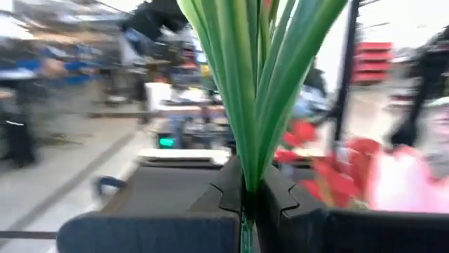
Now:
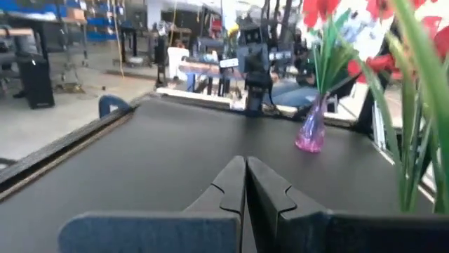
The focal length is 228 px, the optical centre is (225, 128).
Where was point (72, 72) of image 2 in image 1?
[55, 122]
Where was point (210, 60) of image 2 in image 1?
[190, 98]
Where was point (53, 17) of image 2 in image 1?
[30, 74]
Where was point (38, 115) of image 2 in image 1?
[27, 174]
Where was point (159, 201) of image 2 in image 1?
out of view
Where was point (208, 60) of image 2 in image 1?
[187, 103]
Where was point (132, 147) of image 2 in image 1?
hidden
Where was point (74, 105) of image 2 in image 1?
[62, 156]
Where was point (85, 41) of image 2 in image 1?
[64, 88]
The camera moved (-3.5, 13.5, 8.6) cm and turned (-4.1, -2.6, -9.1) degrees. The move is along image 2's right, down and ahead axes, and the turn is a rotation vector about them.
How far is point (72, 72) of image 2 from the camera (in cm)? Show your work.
Match in image 1: (55, 122)
Lens distortion: small
With the camera's turn undone = (55, 122) rotated by (4.1, 2.6, 9.1) degrees = (73, 81)
Shift in y = 81 - 72 = 9 px, too small to triangulate
Estimated depth ≈ 438.6 cm
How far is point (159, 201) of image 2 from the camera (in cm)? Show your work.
Match in image 1: out of view, so can't triangulate
Estimated depth ≈ 35.7 cm
